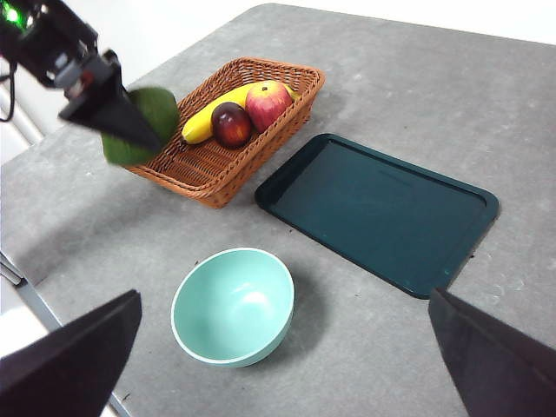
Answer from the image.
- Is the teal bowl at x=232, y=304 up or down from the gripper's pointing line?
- In the end effector's frame, the vertical direction toward the teal bowl at x=232, y=304 is down.
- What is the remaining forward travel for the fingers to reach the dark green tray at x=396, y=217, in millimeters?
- About 323 millimeters, forward only.
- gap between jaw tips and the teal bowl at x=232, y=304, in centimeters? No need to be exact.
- 32 centimeters, roughly.
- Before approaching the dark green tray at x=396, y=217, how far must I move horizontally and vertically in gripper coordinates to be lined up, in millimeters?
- Move the gripper 132 millimeters to the right and 107 millimeters down.
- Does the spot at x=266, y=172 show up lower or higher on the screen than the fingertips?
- In the photo, the spot at x=266, y=172 appears higher than the fingertips.
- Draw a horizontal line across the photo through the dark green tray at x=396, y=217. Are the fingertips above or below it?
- The fingertips appear below the dark green tray at x=396, y=217 in the photo.
